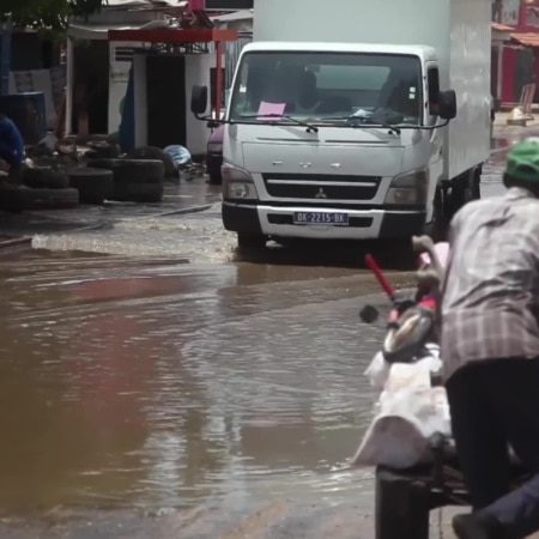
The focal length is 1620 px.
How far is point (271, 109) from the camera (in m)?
16.203
